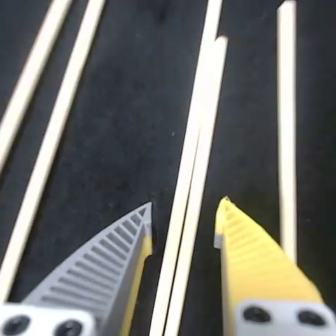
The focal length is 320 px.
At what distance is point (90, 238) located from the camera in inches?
5.75

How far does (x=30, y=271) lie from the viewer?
0.145 metres

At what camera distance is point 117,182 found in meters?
0.147

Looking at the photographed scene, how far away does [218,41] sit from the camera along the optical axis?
5.86 inches

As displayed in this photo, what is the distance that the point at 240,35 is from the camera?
0.149m

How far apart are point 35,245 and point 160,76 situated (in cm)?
9.6

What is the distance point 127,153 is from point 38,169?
0.041m

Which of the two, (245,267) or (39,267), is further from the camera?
(39,267)

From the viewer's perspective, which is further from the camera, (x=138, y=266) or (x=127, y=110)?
(x=127, y=110)

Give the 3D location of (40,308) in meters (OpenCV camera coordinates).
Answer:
(-0.030, 0.033, 0.075)

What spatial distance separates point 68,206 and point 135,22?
0.298 feet

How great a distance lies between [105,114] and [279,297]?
10.5 centimetres

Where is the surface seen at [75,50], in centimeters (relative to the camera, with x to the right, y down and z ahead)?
(-4.3, -5.4, 14.8)

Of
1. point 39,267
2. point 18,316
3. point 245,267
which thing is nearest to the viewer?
point 18,316

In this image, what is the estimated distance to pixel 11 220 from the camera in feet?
0.480

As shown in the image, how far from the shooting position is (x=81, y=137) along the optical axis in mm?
148

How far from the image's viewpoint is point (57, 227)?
146mm
